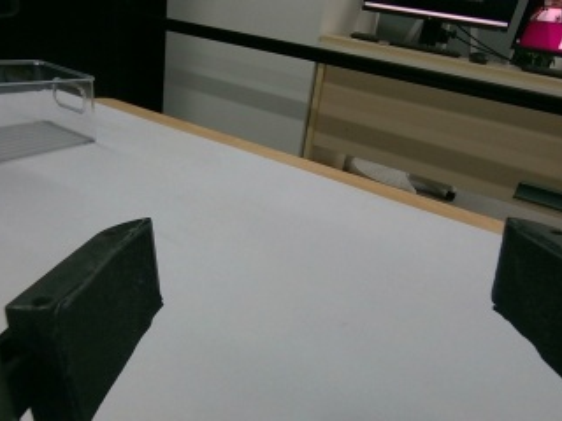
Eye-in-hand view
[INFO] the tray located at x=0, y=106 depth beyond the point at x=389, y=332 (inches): 4.6
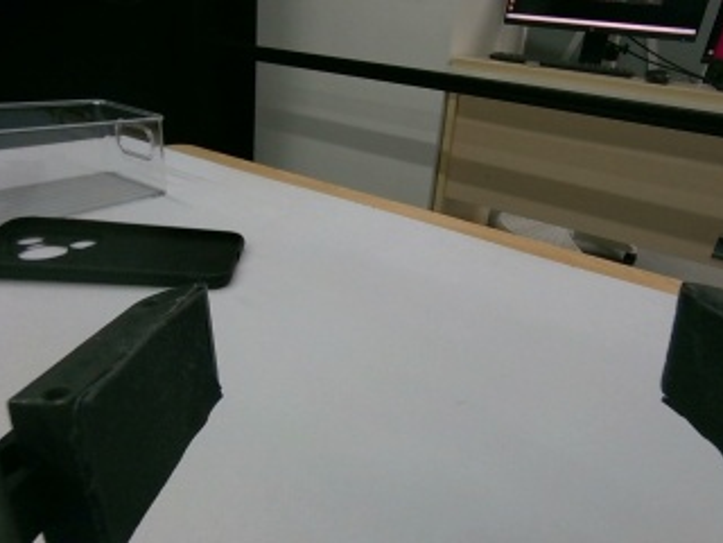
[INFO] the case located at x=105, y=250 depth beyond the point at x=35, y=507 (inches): 12.1
